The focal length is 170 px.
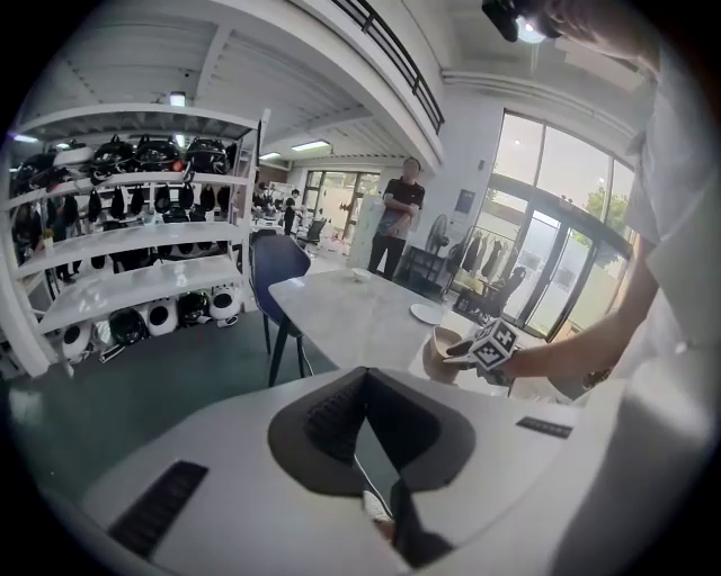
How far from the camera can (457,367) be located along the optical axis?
43.3 centimetres

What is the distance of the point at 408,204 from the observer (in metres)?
1.756

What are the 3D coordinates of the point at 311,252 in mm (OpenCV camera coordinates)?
(-1412, -926, 4489)

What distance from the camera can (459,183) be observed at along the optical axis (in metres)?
2.903

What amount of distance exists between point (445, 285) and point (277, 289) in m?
3.562

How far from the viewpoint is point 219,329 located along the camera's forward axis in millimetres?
1168

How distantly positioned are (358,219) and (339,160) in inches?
93.88

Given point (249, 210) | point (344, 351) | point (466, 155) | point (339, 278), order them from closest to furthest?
1. point (344, 351)
2. point (339, 278)
3. point (249, 210)
4. point (466, 155)

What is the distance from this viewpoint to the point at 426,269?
3.442m

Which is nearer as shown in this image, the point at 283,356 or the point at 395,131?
the point at 283,356

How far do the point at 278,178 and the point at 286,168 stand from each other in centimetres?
46.7

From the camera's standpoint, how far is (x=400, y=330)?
59.5 centimetres

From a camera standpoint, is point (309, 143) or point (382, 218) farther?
point (309, 143)

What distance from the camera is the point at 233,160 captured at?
1.178m

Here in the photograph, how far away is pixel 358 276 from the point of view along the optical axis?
877 mm

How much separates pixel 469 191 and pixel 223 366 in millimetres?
4393

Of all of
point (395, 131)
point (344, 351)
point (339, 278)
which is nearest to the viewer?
point (344, 351)

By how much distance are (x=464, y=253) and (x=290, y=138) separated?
4.669m

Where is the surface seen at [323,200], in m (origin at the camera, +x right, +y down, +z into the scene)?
(-1.356, -2.958, 5.429)

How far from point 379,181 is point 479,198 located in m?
2.416

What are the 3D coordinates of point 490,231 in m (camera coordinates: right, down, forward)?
(2.527, -1.100, 2.837)

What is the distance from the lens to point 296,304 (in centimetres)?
58.0
